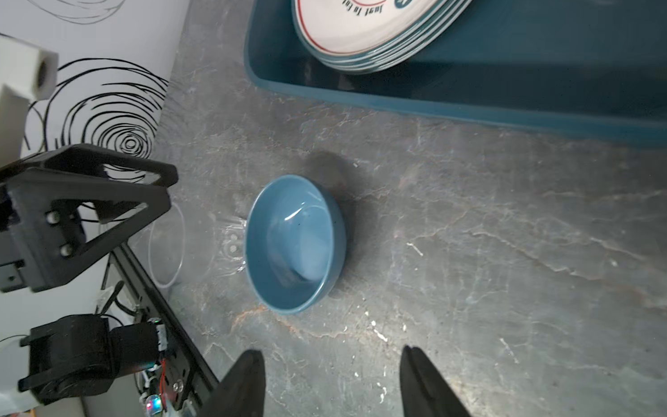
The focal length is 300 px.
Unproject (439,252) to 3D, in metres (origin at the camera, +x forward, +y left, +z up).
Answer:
(0.231, -0.079, -0.031)

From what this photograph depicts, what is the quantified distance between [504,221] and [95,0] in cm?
72.1

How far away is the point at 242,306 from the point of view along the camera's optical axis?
37.3cm

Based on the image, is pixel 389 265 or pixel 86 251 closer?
pixel 86 251

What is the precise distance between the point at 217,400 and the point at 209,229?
15.48 inches

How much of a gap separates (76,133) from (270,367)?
56.3cm

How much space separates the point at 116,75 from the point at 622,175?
748mm

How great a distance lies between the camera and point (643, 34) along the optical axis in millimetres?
164

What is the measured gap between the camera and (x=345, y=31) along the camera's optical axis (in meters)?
0.262

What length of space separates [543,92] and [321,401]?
0.293 meters

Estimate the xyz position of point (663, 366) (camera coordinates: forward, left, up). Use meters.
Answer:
(0.158, -0.166, -0.074)

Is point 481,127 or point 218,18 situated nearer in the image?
point 481,127

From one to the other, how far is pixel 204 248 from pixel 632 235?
44.3 centimetres

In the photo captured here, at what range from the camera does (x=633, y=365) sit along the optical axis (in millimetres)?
165

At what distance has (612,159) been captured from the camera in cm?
17.3

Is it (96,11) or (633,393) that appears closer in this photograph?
(633,393)

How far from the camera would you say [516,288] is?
0.199 m

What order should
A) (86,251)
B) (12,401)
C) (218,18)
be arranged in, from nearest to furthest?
(86,251) < (12,401) < (218,18)

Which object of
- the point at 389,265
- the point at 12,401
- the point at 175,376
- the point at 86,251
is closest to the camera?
the point at 86,251

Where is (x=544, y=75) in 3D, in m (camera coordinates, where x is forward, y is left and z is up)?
(0.192, -0.136, 0.081)

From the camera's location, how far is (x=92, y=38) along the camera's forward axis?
1.739 ft

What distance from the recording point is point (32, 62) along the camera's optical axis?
179 millimetres

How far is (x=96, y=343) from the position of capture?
0.383m
